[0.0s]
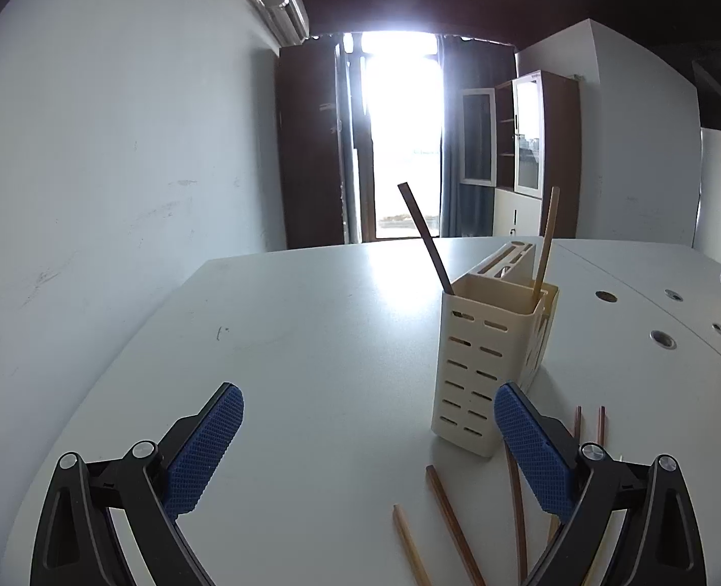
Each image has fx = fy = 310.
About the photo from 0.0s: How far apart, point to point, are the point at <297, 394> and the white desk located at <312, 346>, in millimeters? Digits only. 114
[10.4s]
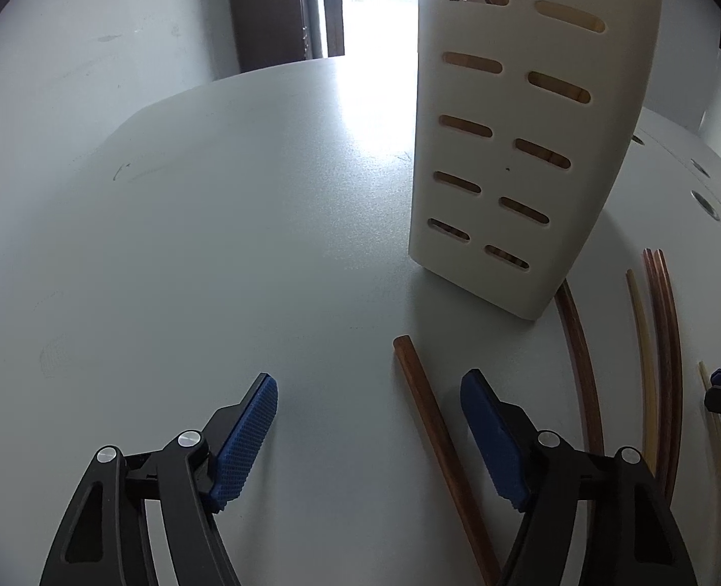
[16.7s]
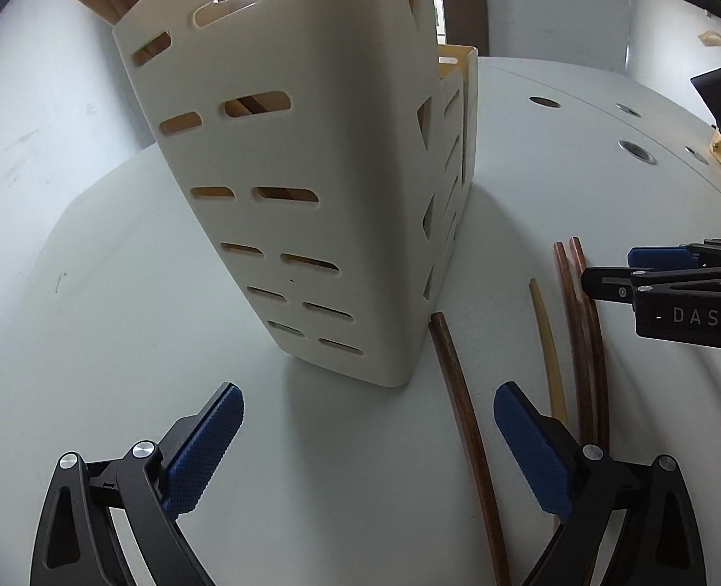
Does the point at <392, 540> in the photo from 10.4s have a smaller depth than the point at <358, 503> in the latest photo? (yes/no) yes
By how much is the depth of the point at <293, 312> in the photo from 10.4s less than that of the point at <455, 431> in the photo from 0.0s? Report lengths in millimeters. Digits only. 156
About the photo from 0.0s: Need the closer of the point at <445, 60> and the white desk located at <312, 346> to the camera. white desk located at <312, 346>
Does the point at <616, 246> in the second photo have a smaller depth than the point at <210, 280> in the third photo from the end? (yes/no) yes
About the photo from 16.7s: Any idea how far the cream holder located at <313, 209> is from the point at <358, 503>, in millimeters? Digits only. 124
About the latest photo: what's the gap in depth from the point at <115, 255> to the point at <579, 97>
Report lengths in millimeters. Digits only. 148
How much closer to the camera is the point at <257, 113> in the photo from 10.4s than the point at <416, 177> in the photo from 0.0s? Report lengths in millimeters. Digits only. 2929
